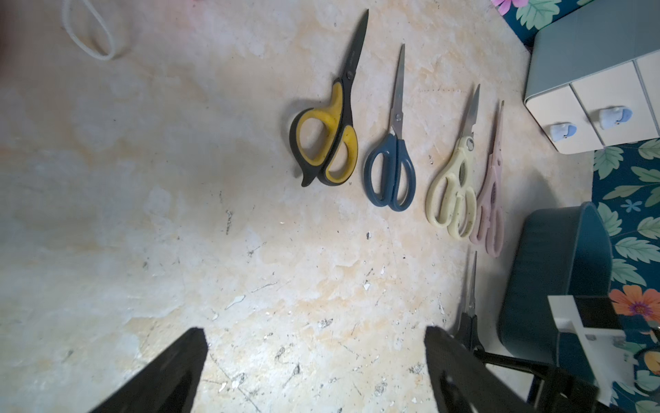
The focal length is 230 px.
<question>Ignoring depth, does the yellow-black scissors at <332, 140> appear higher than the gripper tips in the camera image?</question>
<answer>yes</answer>
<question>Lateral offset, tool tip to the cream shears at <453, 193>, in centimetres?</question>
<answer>right 15.8 centimetres</answer>
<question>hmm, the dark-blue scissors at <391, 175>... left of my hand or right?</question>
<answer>right</answer>
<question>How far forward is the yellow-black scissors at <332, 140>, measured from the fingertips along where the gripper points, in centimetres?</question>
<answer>13.5 centimetres</answer>
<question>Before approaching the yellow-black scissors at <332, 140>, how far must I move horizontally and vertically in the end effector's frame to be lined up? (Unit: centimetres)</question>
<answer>right 1.1 centimetres, then up 4.8 centimetres</answer>
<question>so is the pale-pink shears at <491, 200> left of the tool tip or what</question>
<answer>no</answer>
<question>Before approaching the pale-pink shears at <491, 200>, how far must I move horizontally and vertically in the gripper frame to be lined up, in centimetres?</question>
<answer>right 24.4 centimetres, then down 5.0 centimetres</answer>
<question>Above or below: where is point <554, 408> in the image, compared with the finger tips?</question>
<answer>below</answer>
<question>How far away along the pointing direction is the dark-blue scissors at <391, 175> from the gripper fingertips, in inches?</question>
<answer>6.1 inches</answer>
